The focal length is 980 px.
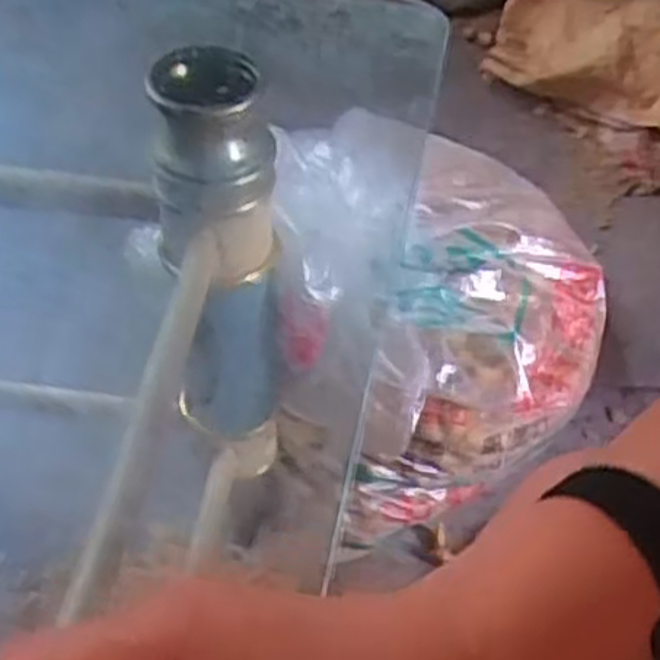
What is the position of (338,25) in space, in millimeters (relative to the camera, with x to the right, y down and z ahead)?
(6, -191, 642)

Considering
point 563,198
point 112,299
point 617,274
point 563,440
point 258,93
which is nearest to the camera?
point 258,93

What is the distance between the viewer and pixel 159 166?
2.016 feet

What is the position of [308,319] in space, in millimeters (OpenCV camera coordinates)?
(-16, -7, 708)

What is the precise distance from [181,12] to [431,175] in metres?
0.274

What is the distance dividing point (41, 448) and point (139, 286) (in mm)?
168

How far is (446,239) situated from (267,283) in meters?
0.175

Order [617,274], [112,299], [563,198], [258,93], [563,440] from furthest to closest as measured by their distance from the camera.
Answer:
[563,198] → [617,274] → [563,440] → [112,299] → [258,93]

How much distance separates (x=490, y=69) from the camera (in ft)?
4.545

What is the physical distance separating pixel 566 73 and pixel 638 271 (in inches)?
13.44

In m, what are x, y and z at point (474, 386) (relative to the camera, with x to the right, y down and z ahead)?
(0.114, 0.045, 0.770)

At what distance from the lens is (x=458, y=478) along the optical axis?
855mm

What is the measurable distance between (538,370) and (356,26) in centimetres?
30.1

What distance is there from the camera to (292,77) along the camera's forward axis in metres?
0.618

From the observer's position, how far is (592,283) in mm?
836

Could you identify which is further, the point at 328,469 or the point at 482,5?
the point at 482,5

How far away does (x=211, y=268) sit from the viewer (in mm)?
658

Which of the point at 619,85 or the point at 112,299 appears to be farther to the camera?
the point at 619,85

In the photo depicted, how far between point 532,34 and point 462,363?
32.21 inches

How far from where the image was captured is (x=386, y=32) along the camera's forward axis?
24.94 inches

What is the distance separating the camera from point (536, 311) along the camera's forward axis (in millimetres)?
802

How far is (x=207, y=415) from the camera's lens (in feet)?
2.604
